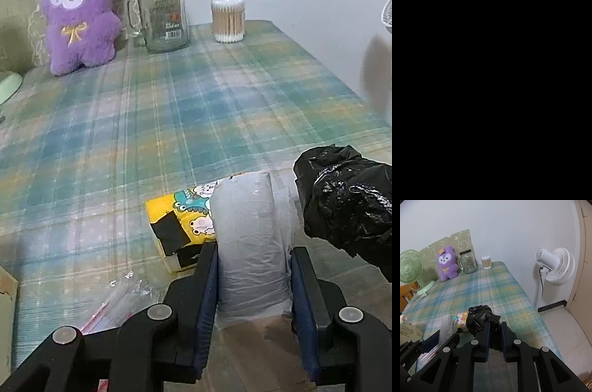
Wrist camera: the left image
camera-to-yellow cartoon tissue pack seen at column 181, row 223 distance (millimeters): 199
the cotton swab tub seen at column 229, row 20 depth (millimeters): 453
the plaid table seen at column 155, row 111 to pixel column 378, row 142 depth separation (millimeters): 90
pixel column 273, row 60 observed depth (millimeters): 408
